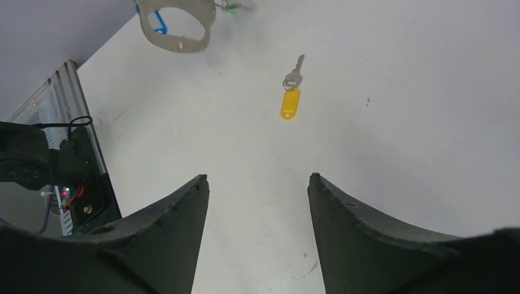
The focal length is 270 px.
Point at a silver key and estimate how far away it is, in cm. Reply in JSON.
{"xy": [293, 78], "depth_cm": 38.1}
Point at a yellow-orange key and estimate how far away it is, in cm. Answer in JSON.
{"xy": [291, 97], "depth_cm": 37.4}
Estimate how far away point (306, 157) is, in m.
0.344
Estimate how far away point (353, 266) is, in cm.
7.9
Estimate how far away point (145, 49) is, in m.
0.527
